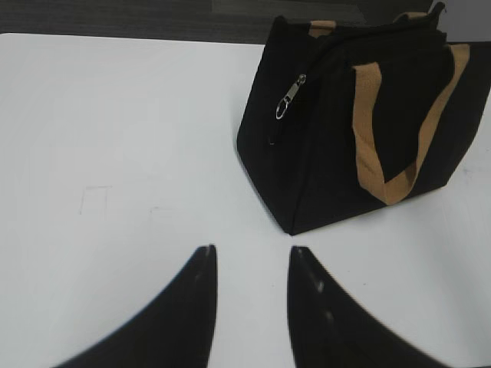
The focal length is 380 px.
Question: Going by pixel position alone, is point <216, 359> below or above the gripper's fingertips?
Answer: below

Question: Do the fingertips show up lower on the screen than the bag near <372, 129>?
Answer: yes

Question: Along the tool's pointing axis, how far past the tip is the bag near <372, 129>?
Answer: 217 millimeters

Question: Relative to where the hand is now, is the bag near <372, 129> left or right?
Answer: right

